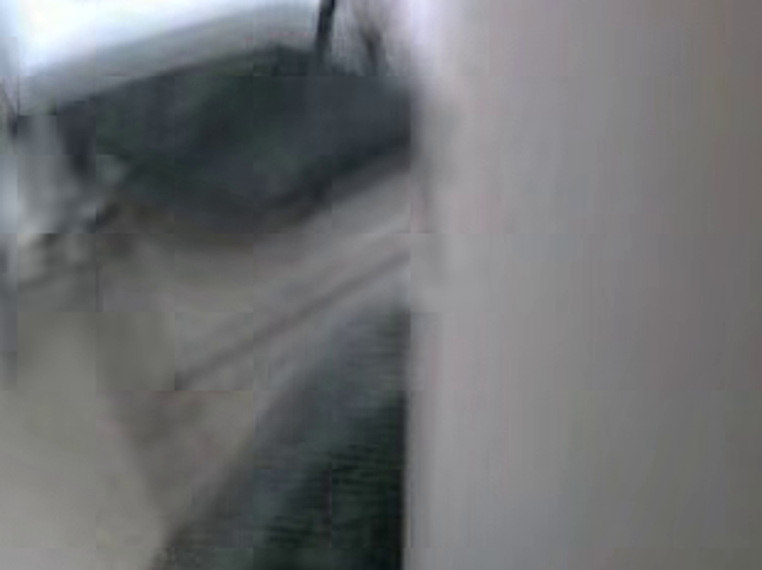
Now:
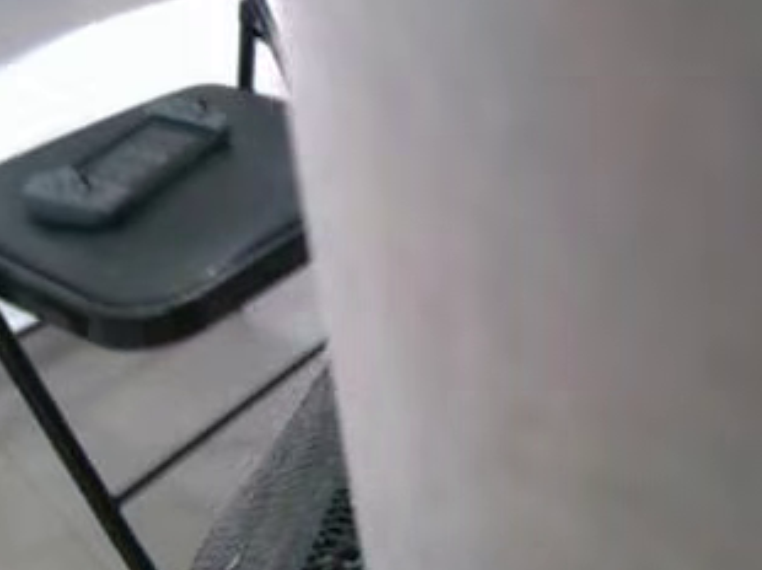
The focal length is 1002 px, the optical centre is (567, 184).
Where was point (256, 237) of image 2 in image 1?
[324, 159]
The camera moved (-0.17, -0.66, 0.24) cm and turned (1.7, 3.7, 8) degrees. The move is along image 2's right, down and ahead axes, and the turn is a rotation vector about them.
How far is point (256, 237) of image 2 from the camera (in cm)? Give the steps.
Match in image 1: (324, 159)
Lens distortion: small
Without the rotation = (324, 159) rotated by (-1.7, -3.7, -8) degrees = (255, 228)
Disparity in y = 228 - 237 = -9 px, too small to triangulate
Depth by eye ≈ 79.4 cm
